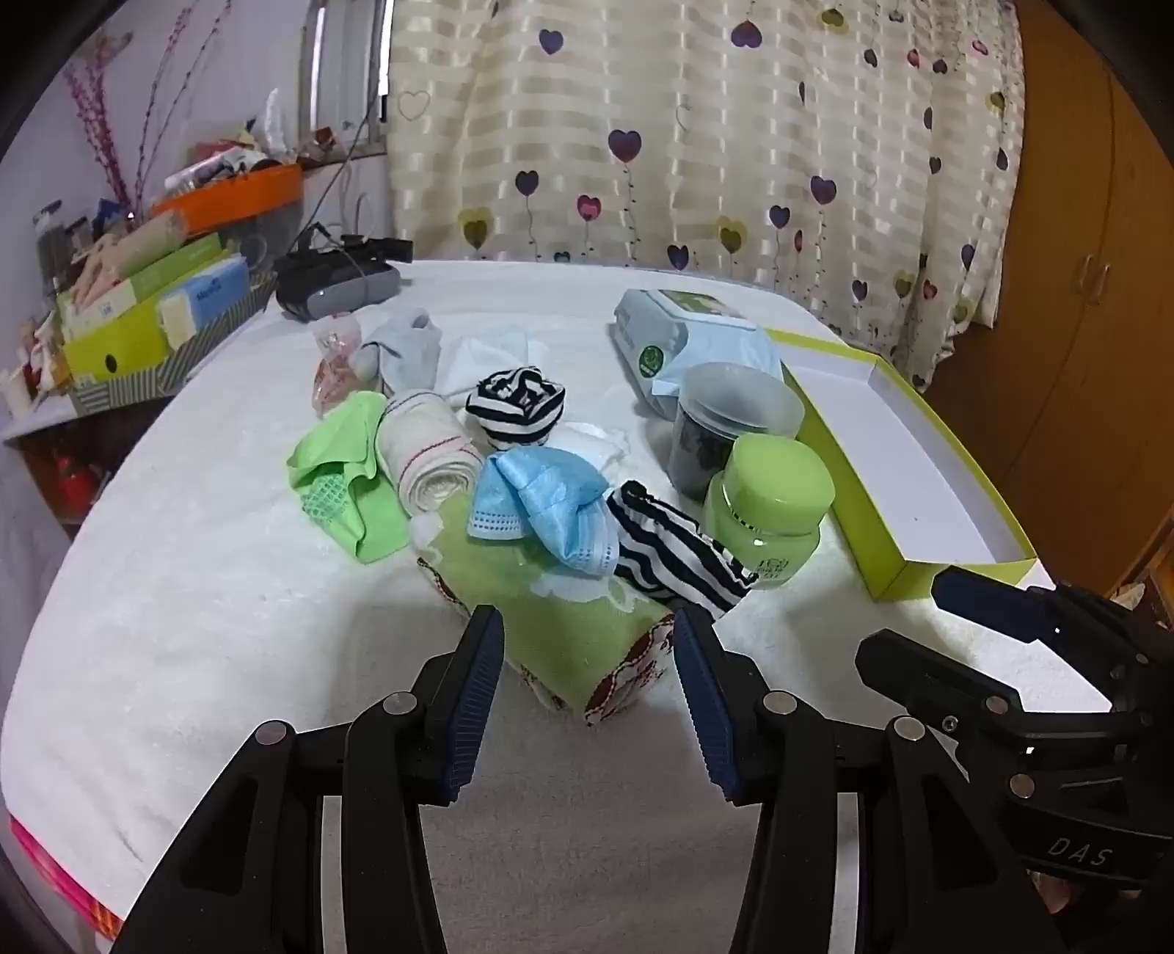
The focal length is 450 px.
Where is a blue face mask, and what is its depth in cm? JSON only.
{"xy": [544, 492], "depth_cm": 14.6}
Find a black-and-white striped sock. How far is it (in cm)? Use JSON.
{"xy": [670, 561], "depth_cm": 15.8}
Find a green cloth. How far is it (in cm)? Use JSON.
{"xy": [340, 485], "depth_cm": 19.6}
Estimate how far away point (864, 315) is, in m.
0.832
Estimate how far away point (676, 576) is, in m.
0.156
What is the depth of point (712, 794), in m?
0.134
